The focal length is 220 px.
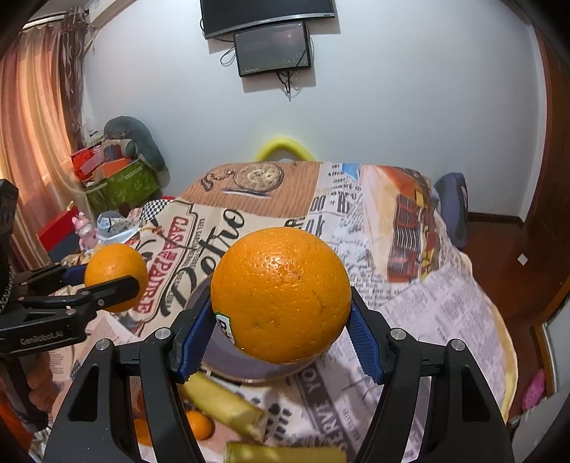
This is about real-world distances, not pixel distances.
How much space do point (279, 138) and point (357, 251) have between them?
106.4 centimetres

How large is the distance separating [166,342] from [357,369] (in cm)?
21.6

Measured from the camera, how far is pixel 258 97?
3.557 feet

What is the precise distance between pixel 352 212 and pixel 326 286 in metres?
0.367

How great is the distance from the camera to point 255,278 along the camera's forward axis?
84 mm

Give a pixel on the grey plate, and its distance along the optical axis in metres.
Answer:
[232, 362], 0.212 metres

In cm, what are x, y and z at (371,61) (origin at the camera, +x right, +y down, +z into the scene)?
(49.9, -93.7, 82.8)

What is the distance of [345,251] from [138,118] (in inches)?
67.57

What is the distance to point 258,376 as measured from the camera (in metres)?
0.189

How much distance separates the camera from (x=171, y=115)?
1.209 metres

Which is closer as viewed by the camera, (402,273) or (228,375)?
(228,375)

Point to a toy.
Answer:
(85, 229)

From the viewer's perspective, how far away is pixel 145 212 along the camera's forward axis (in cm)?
86.3

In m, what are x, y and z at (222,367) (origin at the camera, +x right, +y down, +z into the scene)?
(-0.060, 0.140, 0.201)

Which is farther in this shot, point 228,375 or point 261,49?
point 261,49

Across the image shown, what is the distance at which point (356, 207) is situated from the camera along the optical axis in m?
0.426

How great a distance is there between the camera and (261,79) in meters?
1.014

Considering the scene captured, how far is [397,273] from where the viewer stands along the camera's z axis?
11.61 inches

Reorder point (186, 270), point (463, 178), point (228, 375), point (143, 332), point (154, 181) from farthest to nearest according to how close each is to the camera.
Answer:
point (154, 181)
point (463, 178)
point (186, 270)
point (143, 332)
point (228, 375)
